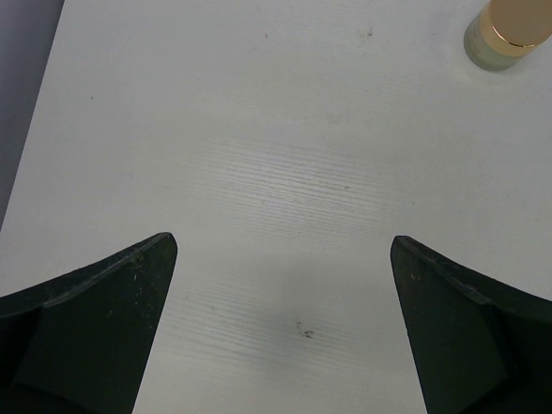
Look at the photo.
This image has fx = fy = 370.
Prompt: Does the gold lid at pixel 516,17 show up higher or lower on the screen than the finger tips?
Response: In the 2D image, the gold lid at pixel 516,17 appears higher than the finger tips.

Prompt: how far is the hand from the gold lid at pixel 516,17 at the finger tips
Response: The gap from the gripper tips to the gold lid at pixel 516,17 is around 279 mm.

